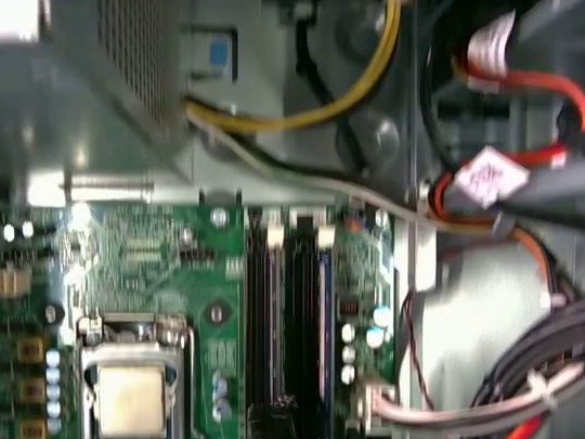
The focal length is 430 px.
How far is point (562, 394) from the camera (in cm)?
13.7
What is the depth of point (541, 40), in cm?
13.5
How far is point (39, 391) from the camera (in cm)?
18.7
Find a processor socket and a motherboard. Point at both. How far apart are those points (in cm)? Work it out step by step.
Processor socket: at (130, 392), depth ≈ 19.0 cm
Motherboard: at (82, 341), depth ≈ 19.2 cm
Difference in the image plane ≈ 3.1 cm
Depth difference = 19.2 - 19.0 = 0.2 cm
Straight-line distance = √(difference in the image plane² + depth difference²) = √(3.1² + 0.2²) = 3.1 cm
